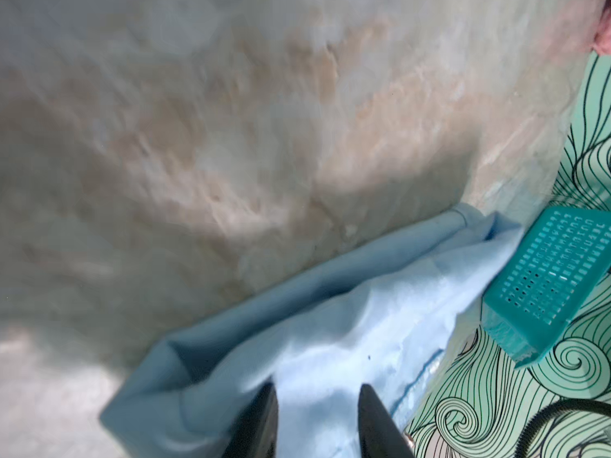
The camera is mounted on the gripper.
Distance from camera: which is greater, the spot at pixel 238,408 or the spot at pixel 73,212?
Answer:
The spot at pixel 238,408.
Which of the spot at pixel 512,243 and the spot at pixel 297,191 is at the greater distance from the camera?
Answer:
The spot at pixel 512,243.
How far back from the lens is the spot at pixel 231,316? A rough figure will do.
Answer:
9 centimeters.
So how far away from us is the spot at pixel 532,301 in this picture? A rough figure will do.
Answer:
39 centimeters.
Determine whether the spot at pixel 551,214 is located at a distance greater than 20 centimeters from the camera. Yes or no?
Answer:
Yes.
how far the spot at pixel 532,301 from the spot at pixel 551,214
A rough figure will do.
Answer:
14 centimeters.
